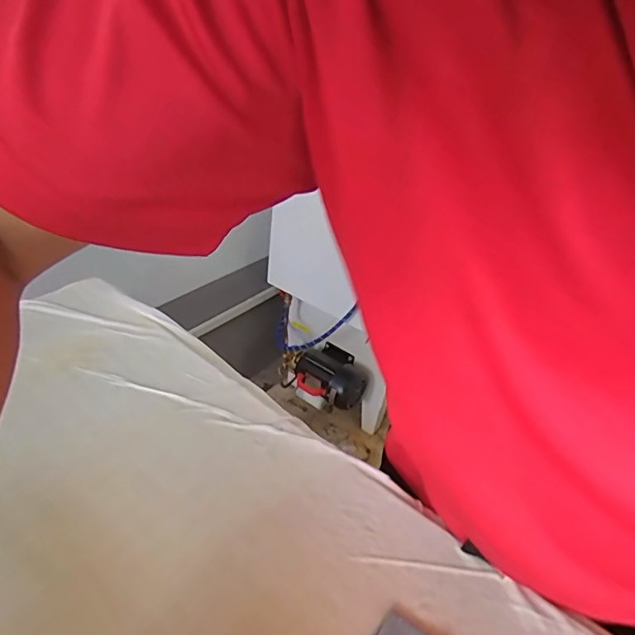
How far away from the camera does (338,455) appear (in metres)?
0.478

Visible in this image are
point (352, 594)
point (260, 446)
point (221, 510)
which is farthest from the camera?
point (260, 446)

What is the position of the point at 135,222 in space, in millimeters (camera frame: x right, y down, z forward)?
(-78, -41, 211)

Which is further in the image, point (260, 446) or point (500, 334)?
point (260, 446)

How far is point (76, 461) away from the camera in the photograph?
0.441 metres

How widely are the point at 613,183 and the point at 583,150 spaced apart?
17 millimetres

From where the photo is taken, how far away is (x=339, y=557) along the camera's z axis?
0.399 metres

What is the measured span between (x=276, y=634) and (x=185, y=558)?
0.092 metres

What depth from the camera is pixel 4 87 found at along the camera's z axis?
166 millimetres

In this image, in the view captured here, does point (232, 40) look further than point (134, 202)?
No

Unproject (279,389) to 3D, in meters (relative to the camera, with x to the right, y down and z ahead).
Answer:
(-0.134, 0.255, 1.761)

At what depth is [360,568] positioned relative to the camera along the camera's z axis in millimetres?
394

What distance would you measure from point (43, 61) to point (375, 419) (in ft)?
5.048

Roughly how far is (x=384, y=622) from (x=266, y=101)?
352mm

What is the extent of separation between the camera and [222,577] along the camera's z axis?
1.246 feet

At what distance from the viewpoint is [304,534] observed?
41.3cm

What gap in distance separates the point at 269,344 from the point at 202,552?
4.712 ft

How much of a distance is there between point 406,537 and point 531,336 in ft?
0.829

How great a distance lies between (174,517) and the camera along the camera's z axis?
16.49 inches

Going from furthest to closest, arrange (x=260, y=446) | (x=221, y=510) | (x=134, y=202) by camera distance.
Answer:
(x=260, y=446) → (x=221, y=510) → (x=134, y=202)

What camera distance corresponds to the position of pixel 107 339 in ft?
1.919

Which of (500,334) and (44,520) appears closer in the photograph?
(500,334)

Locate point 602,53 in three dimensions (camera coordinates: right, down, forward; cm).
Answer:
(9.2, -8.5, 15.9)
